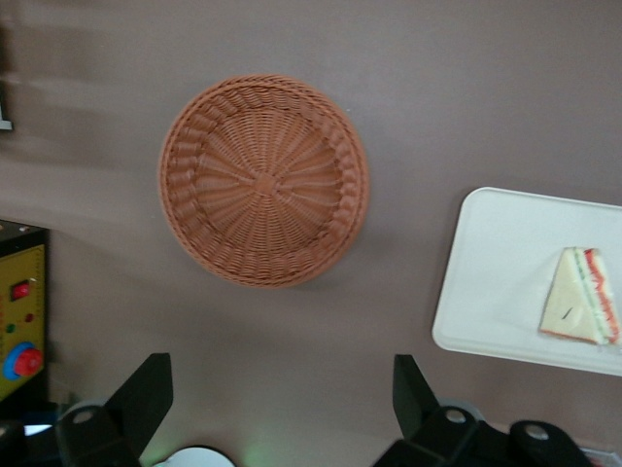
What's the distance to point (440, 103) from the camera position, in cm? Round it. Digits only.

53

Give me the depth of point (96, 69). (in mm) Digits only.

550

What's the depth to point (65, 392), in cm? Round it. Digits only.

69

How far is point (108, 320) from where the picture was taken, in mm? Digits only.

646

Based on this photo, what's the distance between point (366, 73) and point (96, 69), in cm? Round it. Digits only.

39

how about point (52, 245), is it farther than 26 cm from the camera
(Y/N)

Y.

